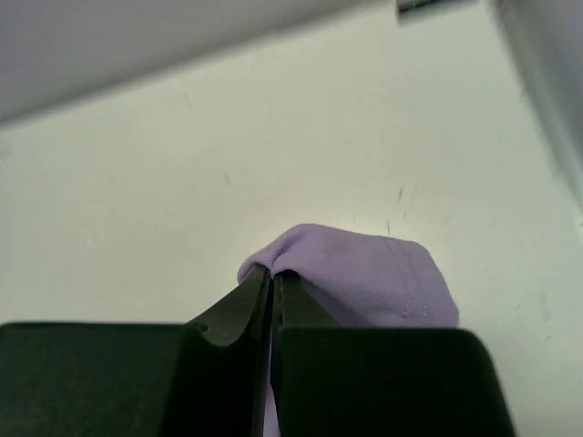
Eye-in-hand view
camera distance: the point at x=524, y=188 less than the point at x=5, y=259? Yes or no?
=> yes
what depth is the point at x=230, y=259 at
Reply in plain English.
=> From the viewpoint of this photo, the point at x=230, y=259 is 46.4 centimetres away.
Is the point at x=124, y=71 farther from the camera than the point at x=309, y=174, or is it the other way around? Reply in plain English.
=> Of the two, the point at x=124, y=71 and the point at x=309, y=174, the farther is the point at x=124, y=71.
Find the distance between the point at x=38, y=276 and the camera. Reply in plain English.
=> The point at x=38, y=276 is at a depth of 54.6 centimetres.
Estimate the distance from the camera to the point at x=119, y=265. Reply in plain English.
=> In this image, the depth of the point at x=119, y=265 is roughly 51.0 centimetres.
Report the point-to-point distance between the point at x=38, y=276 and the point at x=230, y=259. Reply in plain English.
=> A string stretched from the point at x=38, y=276 to the point at x=230, y=259 would measure 32.6 centimetres.
